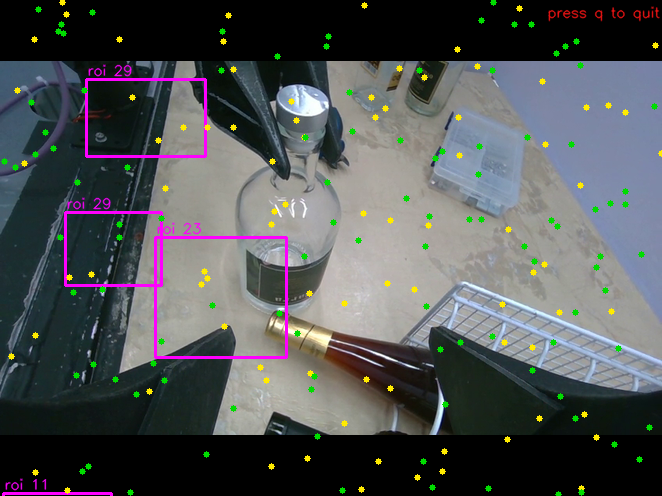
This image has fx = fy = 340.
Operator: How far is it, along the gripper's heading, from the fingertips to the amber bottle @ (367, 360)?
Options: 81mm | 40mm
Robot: 81mm
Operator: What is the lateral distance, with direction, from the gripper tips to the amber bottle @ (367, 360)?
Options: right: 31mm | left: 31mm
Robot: right: 31mm
